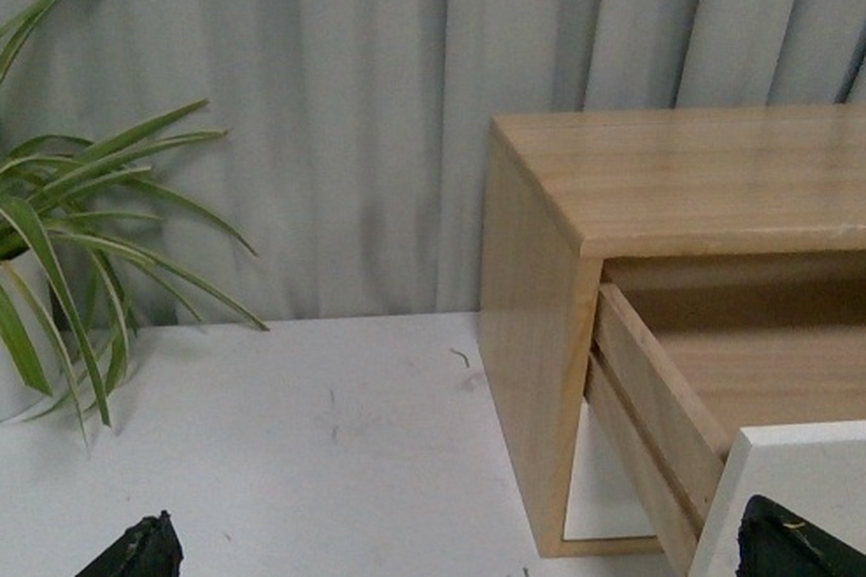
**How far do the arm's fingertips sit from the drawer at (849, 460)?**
roughly 17.6 centimetres

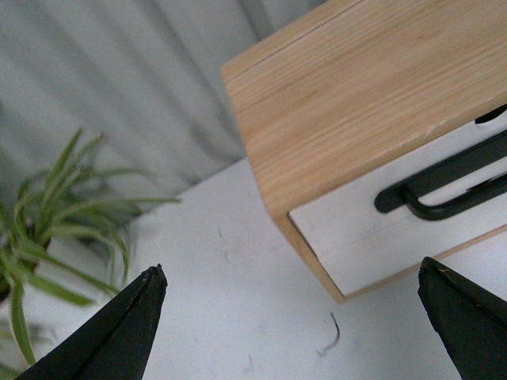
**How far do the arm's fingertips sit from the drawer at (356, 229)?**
roughly 17.8 centimetres

